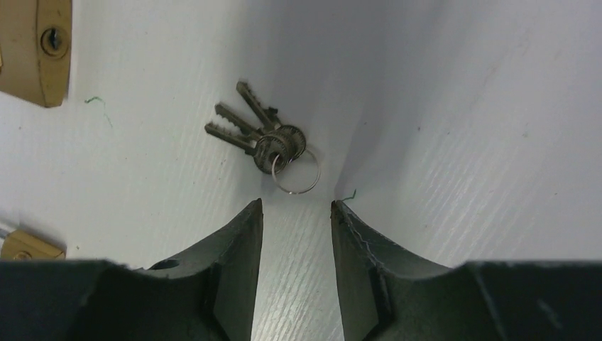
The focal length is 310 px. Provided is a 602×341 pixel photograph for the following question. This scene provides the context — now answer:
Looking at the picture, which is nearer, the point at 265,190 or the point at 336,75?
the point at 336,75

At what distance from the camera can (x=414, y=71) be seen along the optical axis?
12.9cm

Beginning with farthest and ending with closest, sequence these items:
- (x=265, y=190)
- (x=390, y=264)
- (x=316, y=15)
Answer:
(x=265, y=190), (x=316, y=15), (x=390, y=264)

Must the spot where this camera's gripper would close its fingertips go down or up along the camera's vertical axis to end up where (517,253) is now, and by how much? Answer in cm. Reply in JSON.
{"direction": "down", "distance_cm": 2.4}

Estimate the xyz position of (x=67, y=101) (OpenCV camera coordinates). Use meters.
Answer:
(-0.119, -0.036, 0.156)

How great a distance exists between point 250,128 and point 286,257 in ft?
0.242

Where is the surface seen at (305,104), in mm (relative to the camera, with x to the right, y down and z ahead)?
(3, -30, 140)

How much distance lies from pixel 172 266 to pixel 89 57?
0.129 m

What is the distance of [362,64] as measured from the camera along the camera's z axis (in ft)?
0.430

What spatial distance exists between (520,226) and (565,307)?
0.140 meters

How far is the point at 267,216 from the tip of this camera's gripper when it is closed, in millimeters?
22

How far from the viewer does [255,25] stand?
0.431 ft

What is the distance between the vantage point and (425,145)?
0.139 metres

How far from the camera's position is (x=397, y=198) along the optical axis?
0.491ft

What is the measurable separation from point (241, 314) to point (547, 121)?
14.3 cm

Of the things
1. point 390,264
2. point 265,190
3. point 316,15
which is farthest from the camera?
point 265,190

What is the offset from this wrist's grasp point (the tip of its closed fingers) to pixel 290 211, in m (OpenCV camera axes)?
(-0.003, 0.004, 0.011)

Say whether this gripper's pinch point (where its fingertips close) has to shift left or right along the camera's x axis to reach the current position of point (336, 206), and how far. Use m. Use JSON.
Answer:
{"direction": "right", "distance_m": 0.018}

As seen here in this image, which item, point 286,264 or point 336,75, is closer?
point 336,75

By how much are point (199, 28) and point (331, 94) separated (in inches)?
2.57

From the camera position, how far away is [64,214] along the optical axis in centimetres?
18.2

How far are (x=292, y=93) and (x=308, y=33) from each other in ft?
0.085

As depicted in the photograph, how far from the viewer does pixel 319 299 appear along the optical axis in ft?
0.582

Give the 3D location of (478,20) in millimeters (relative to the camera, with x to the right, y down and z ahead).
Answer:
(70, -59, 119)

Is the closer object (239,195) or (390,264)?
(390,264)

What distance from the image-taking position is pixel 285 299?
7.12 inches

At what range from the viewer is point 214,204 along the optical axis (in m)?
0.165
